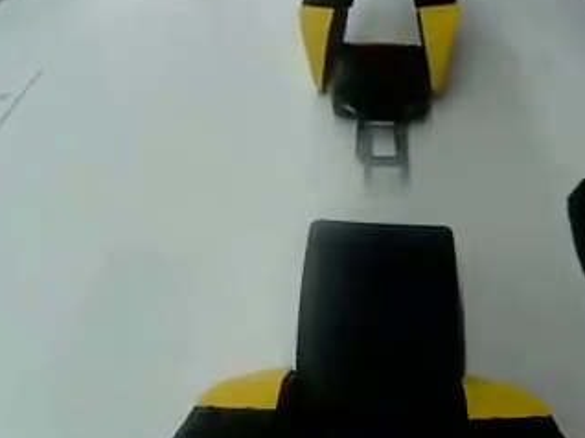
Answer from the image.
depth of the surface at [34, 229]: 19.0 cm
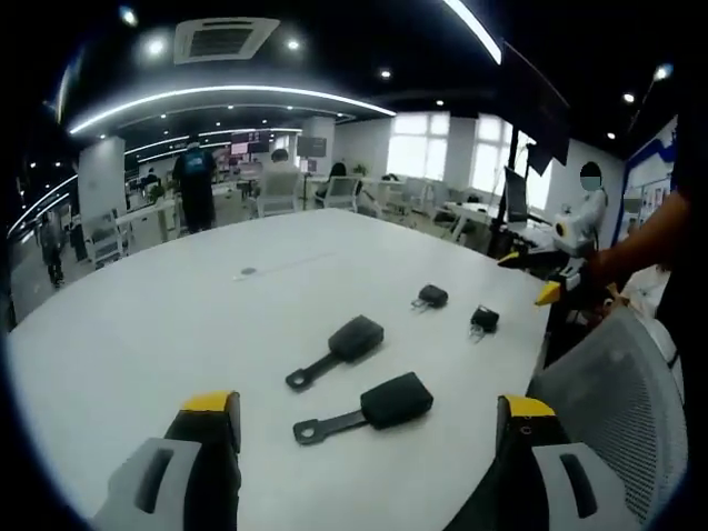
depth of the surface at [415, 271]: 58.0 cm
